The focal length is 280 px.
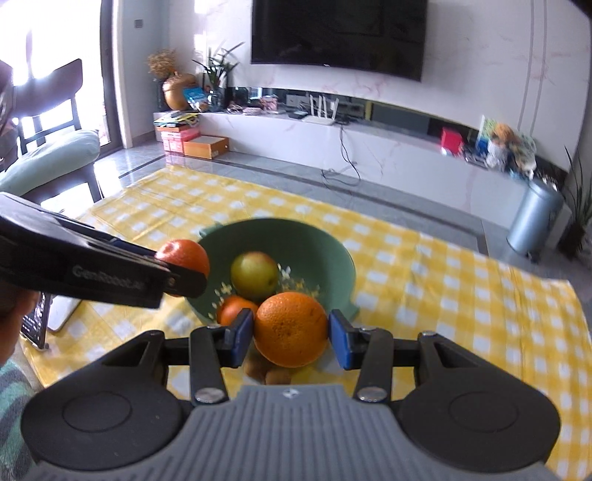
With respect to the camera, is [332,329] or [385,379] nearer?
[385,379]

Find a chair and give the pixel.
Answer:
(52, 148)

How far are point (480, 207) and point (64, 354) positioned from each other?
1.866m

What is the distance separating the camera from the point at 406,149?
56.94 inches

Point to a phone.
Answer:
(37, 322)

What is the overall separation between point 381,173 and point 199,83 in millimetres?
1744

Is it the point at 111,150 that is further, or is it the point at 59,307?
the point at 111,150

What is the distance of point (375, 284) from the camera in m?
0.400

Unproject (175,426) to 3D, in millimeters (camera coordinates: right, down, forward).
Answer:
(-23, 36, 44)

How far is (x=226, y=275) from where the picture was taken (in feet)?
1.227

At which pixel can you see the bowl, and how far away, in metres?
(315, 237), 0.369 metres

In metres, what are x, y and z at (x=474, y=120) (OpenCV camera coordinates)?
(1.143, -0.808, 1.316)

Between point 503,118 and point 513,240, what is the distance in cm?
76.8

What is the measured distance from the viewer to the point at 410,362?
85mm

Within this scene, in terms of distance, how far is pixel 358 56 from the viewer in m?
1.375

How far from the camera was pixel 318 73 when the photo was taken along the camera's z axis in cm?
163.2

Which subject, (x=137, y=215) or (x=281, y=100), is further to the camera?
(x=281, y=100)

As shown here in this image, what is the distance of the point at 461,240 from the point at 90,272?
147.4cm

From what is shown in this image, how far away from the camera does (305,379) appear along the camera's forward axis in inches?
11.00

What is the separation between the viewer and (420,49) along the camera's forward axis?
1171 mm

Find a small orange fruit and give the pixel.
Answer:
[235,309]
